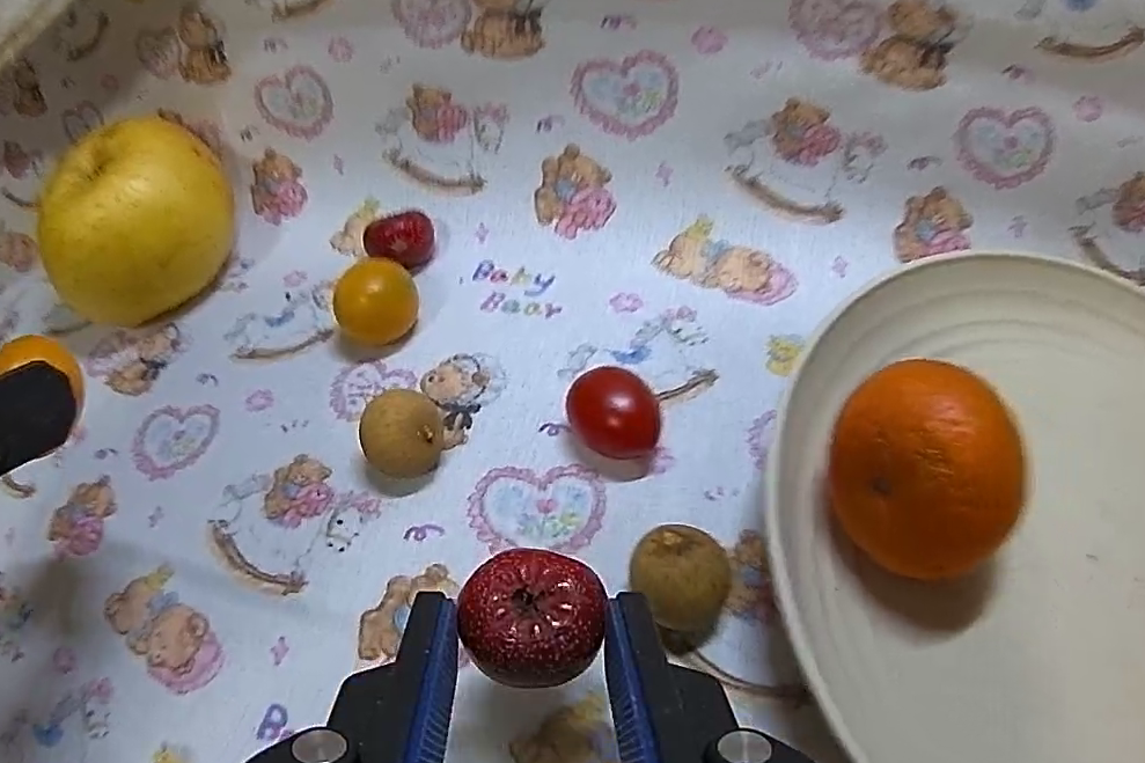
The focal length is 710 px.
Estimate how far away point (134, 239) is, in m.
0.224
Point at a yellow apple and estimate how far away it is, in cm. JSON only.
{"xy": [134, 214], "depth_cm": 22.1}
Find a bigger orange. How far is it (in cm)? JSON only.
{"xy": [925, 466], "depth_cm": 12.9}
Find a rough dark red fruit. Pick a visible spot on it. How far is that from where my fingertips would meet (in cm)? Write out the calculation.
Where the fingertips would meet: at (536, 624), depth ≈ 12.9 cm
Rough dark red fruit: at (533, 611), depth ≈ 12.2 cm
Forward = object depth − fingertip depth = 12.2 − 12.9 = -0.7 cm
Right of the fingertips ≈ -0.1 cm
Down from the fingertips ≈ -0.4 cm
Straight-line distance = √(forward² + right² + down²) = √((-0.7)² + (-0.1)² + (-0.4)²) = 0.8 cm
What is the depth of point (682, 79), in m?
0.209
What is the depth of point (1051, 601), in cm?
14.1
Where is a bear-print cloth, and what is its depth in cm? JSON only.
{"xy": [681, 83], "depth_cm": 21.1}
